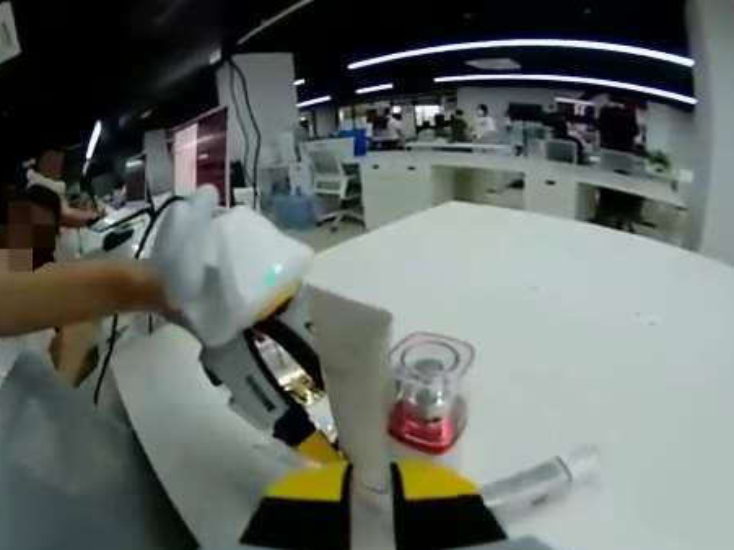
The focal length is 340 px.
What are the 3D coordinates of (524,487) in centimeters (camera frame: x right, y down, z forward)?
(12.0, 15.9, 20.3)

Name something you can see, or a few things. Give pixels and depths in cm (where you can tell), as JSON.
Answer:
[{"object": "small clear tube", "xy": [542, 484]}, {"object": "upright jar", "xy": [428, 394], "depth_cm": 15.5}, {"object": "chair", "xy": [70, 524]}, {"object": "white table", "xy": [640, 345], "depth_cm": 36.4}]

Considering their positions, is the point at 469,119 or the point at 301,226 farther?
the point at 469,119

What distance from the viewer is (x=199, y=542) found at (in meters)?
0.20

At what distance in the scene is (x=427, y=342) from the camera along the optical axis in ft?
0.55

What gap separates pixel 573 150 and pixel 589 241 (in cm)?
322.1

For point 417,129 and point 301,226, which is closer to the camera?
point 301,226

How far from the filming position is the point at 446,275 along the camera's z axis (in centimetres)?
62.5

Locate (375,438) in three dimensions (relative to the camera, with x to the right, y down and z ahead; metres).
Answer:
(0.005, 0.099, 0.191)

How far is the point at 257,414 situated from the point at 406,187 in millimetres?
2826

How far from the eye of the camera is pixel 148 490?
24.7 centimetres

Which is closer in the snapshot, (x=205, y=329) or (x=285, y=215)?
(x=205, y=329)

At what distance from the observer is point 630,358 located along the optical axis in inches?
13.57

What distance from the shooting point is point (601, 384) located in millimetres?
316

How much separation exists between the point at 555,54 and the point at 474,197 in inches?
139.55

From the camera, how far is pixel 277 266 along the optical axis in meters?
0.16

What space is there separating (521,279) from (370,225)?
276.3 centimetres

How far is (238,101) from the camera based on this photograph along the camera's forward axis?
155.11 inches
